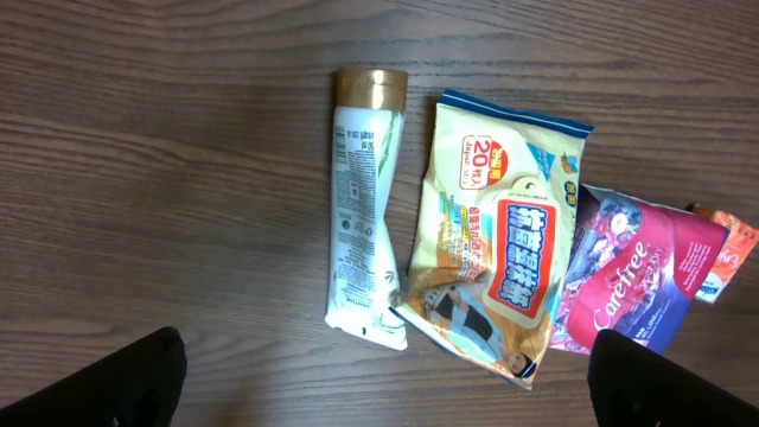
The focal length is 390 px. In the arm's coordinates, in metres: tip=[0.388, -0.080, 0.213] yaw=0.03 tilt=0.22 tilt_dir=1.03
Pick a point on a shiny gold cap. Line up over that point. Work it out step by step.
Shiny gold cap: pixel (370, 87)
Where the gripper would land: (348, 193)
Error right in the image: about 0.014 m
Error up in the image: about 0.071 m
Image right, in the arm's axes = (cos(yaw), sin(yaw)) = (cos(0.03), sin(0.03)) = (1.000, 0.030)
Image up, in the arm's axes = (-sin(yaw), cos(yaw)) = (-0.030, 1.000)
Move = error right * image right + error up * image up = 0.014 * (1.000, 0.030) + 0.071 * (-0.030, 1.000) = (0.012, 0.071) m
Target = tip + move = (0.388, -0.080) + (0.012, 0.071) = (0.400, -0.009) m
Distance to move = sqrt(0.012^2 + 0.071^2) = 0.072 m
Lined up before the move (within 0.02 m)? 0.072 >= 0.02, so no
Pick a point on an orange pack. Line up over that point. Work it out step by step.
Orange pack: pixel (737, 227)
Where the gripper would land: (348, 193)
Error right in the image: about 0.327 m
Error up in the image: about -0.037 m
Image right, in the arm's axes = (cos(yaw), sin(yaw)) = (cos(0.03), sin(0.03)) = (1.000, 0.030)
Image up, in the arm's axes = (-sin(yaw), cos(yaw)) = (-0.030, 1.000)
Move = error right * image right + error up * image up = 0.327 * (1.000, 0.030) + (-0.037) * (-0.030, 1.000) = (0.328, -0.027) m
Target = tip + move = (0.388, -0.080) + (0.328, -0.027) = (0.716, -0.107) m
Distance to move = sqrt(0.328^2 + (-0.027)^2) = 0.329 m
Lined up before the move (within 0.02 m)? 0.329 >= 0.02, so no
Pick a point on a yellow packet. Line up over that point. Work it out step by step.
Yellow packet: pixel (499, 190)
Where the gripper would land: (348, 193)
Error right in the image: about 0.108 m
Error up in the image: about 0.001 m
Image right, in the arm's axes = (cos(yaw), sin(yaw)) = (cos(0.03), sin(0.03)) = (1.000, 0.030)
Image up, in the arm's axes = (-sin(yaw), cos(yaw)) = (-0.030, 1.000)
Move = error right * image right + error up * image up = 0.108 * (1.000, 0.030) + 0.001 * (-0.030, 1.000) = (0.108, 0.004) m
Target = tip + move = (0.388, -0.080) + (0.108, 0.004) = (0.496, -0.076) m
Distance to move = sqrt(0.108^2 + 0.004^2) = 0.108 m
Lined up before the move (within 0.02 m)? 0.108 >= 0.02, so no
